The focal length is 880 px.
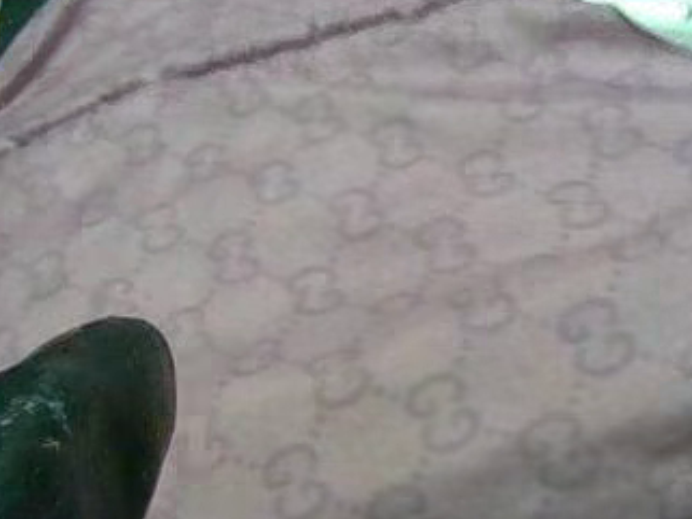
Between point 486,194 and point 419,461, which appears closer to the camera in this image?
point 419,461

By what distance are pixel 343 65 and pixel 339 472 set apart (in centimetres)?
12.5

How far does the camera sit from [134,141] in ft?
0.844

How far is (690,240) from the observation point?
18.5 cm

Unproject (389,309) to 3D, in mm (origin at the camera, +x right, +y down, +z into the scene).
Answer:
(10, 11, 199)

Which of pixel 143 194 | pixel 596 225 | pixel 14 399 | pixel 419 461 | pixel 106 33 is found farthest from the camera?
pixel 106 33

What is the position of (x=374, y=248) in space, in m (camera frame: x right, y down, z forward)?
(0.007, -0.002, 0.211)

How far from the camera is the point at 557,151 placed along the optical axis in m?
0.217

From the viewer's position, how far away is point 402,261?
207mm

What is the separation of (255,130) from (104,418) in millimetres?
172

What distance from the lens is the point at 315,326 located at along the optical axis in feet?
0.662

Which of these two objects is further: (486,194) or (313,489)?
(486,194)

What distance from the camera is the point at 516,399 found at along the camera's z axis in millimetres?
174

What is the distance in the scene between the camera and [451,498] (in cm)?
16.9

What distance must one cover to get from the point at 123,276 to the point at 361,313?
6.6 cm

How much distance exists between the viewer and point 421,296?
19.9cm

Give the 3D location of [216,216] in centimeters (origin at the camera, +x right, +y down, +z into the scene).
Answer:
(-3.3, -1.1, 23.0)

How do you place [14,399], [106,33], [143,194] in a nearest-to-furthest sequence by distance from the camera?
[14,399]
[143,194]
[106,33]

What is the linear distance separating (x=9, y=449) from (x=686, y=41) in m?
0.213

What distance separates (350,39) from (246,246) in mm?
78

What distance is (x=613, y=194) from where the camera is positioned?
204 millimetres

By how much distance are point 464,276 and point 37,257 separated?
119mm

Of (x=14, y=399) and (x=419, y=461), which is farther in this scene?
(x=419, y=461)
